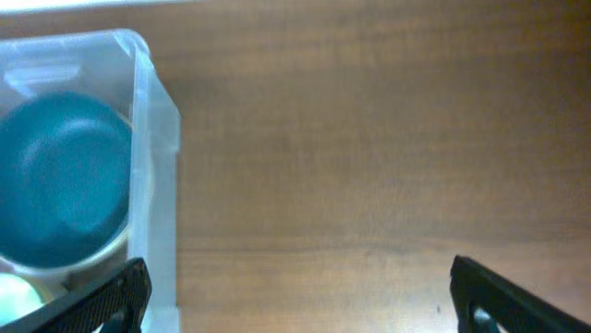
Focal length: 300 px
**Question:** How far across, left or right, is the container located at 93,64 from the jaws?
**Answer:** Left by 9.0 inches.

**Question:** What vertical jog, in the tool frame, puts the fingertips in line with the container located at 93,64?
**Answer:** Up by 1.4 inches.

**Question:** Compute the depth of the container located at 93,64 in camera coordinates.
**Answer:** Approx. 13.2 inches.

